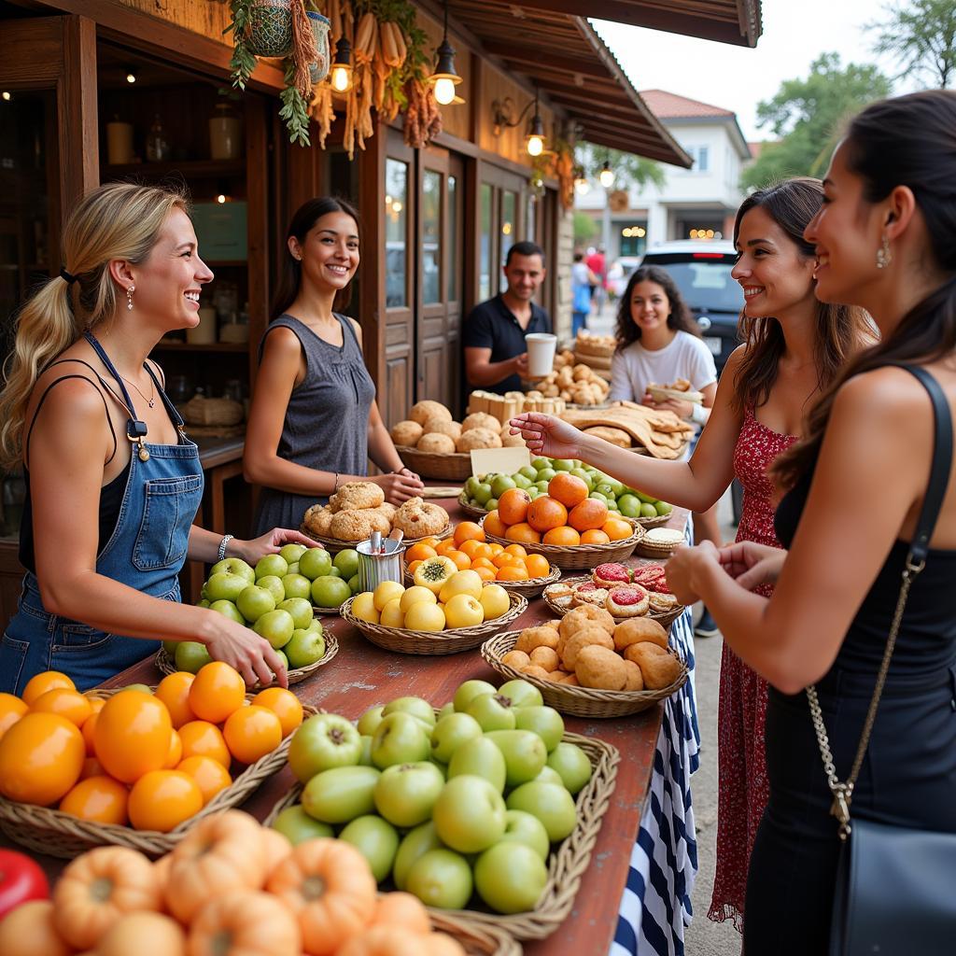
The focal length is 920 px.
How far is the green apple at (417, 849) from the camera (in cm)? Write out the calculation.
Edges: (434, 826), (392, 877)
Actual span ≈ 9.3 cm
Span in pixels = √((434 − 392)² + (877 − 826)²) = 66 px
Distance from the camera = focal length × actual span / span in pixels = 920 × 9.3 / 66 = 129.6 cm
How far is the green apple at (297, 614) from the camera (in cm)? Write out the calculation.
Edges: (285, 599), (309, 627)
Actual span ≈ 8.5 cm
Span in pixels = √((309 − 285)² + (627 − 599)²) = 37 px
Distance from the camera = focal length × actual span / span in pixels = 920 × 8.5 / 37 = 211.4 cm
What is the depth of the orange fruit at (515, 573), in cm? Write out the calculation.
Edges: (497, 574), (528, 572)
Actual span ≈ 8.9 cm
Span in pixels = √((528 − 497)² + (574 − 572)²) = 31 px
Distance from the camera = focal length × actual span / span in pixels = 920 × 8.9 / 31 = 264.1 cm
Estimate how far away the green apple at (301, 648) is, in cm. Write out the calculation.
Edges: (283, 648), (325, 648)
Actual span ≈ 9.5 cm
Span in pixels = 325 − 283 = 42 px
Distance from the camera = focal length × actual span / span in pixels = 920 × 9.5 / 42 = 208.1 cm
